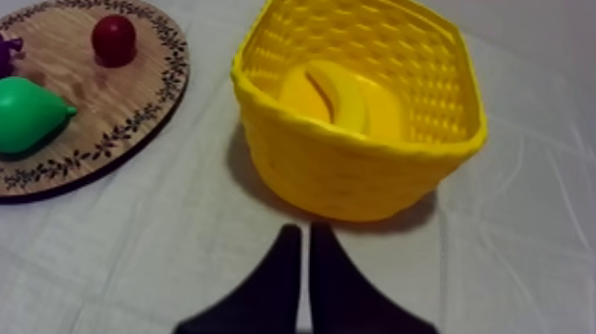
The yellow basket at pixel 361,162 sits 237 millimetres from the camera.
Along the camera's viewing axis, the spot at 582,19 is 507 millimetres out.
The scene depth at the spot at 344,71 is 422 millimetres.
From where the picture was taken, the banana at pixel 343,98 is about 387 millimetres away.
